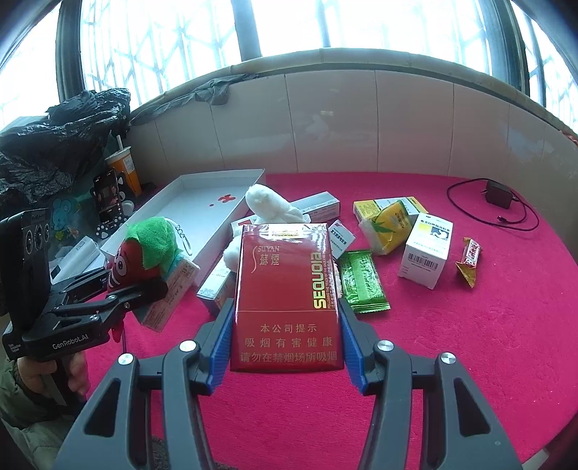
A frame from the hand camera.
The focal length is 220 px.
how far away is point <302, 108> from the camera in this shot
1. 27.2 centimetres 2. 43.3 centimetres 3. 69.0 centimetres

2

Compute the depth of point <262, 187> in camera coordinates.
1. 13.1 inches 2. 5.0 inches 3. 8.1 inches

3

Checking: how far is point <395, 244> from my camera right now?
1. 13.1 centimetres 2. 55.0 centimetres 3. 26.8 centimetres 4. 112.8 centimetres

3

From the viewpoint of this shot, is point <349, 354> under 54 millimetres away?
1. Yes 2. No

2

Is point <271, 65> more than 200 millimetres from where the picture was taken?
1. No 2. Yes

2

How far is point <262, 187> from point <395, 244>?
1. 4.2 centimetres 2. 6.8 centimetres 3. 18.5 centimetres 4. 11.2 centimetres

3

